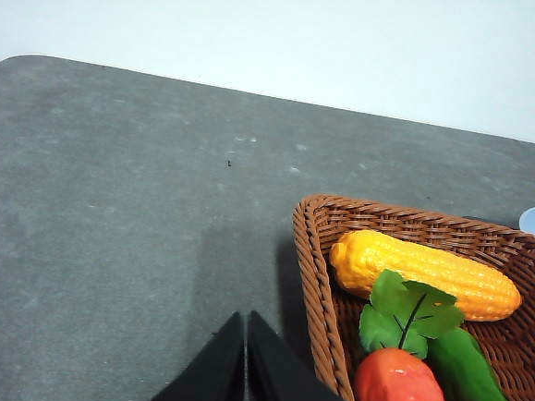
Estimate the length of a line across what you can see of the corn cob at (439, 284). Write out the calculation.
Physical size ~ 13.5 cm
Endpoints: (329, 253), (518, 306)
Apparent size = sqrt((518 - 329)**2 + (306 - 253)**2) = 196 px
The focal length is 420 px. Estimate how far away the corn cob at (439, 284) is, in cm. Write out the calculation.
Depth = focal length * physical size / apparent size = 420 * 13.5 / 196 = 28.9 cm
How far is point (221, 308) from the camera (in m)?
0.293
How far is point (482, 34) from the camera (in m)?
0.680
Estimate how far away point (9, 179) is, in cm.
37.2
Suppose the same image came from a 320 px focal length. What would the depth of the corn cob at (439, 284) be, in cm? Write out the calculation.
Depth = focal length * physical size / apparent size = 320 * 13.5 / 196 = 22.0 cm
